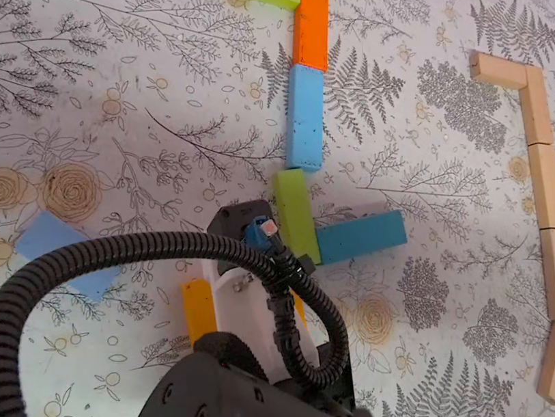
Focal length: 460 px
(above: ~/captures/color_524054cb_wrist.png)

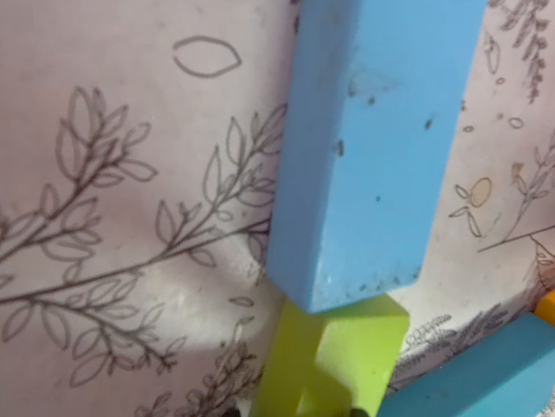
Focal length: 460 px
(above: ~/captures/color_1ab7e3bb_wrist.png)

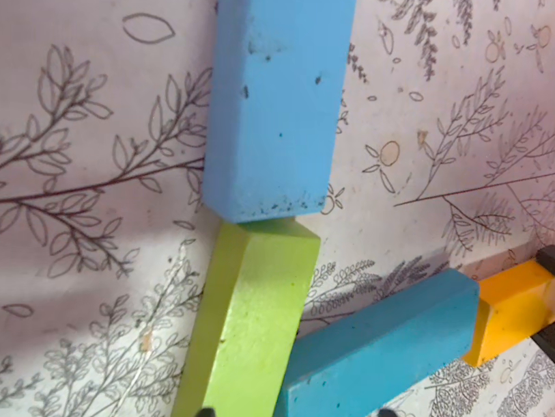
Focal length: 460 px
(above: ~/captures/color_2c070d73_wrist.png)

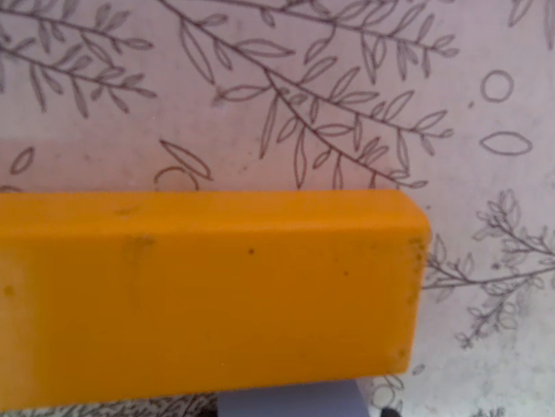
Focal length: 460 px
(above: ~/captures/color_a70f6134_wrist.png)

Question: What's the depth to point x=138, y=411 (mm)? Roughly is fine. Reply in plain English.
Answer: Roughly 93 mm from the viewpoint.

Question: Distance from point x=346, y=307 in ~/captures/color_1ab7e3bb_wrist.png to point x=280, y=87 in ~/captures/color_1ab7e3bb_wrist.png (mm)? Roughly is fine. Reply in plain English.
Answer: It's about 39 mm.

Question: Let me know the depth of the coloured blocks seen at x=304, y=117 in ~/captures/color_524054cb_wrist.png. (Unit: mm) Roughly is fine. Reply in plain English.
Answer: Approximately 381 mm.

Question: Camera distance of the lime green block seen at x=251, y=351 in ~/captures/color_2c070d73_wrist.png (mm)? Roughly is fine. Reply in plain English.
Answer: The camera is 120 mm from the lime green block seen at x=251, y=351 in ~/captures/color_2c070d73_wrist.png.

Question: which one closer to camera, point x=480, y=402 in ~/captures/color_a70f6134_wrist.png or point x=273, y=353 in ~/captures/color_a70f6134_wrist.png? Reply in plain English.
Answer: I'd say point x=273, y=353 in ~/captures/color_a70f6134_wrist.png.

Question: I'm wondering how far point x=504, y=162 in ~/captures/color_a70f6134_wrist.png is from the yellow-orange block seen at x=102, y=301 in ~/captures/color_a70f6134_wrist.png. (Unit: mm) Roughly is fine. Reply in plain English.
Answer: 74 mm

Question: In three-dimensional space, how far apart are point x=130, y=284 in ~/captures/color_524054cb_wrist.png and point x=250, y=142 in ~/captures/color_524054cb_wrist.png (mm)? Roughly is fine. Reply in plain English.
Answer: I get 134 mm.

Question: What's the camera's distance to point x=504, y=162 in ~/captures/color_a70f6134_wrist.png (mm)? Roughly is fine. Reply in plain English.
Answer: I'd estimate 86 mm.

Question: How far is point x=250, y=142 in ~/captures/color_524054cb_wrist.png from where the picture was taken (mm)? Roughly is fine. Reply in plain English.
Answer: About 374 mm from the camera.

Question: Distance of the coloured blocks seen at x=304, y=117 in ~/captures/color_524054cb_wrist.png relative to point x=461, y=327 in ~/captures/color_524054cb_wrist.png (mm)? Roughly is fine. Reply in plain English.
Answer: roughly 235 mm

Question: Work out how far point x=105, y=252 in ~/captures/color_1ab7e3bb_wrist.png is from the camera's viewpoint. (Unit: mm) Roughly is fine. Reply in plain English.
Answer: 69 mm.

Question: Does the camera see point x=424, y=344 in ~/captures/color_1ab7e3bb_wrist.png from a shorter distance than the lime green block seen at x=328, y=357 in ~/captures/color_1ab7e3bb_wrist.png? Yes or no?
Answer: No

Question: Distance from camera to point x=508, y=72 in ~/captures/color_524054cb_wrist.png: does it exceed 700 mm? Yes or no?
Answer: No

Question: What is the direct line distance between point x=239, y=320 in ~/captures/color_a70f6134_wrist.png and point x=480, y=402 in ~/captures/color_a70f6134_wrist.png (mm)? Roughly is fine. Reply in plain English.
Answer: The distance is about 67 mm.

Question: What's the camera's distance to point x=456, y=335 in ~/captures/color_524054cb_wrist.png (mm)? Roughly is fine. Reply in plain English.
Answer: 426 mm or so.

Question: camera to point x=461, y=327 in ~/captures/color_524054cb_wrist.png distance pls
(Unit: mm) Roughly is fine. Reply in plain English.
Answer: I'd estimate 429 mm.

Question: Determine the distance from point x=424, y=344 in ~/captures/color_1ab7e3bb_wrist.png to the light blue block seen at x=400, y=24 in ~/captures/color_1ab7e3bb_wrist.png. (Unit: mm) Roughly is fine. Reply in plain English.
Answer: My estimate is 90 mm.

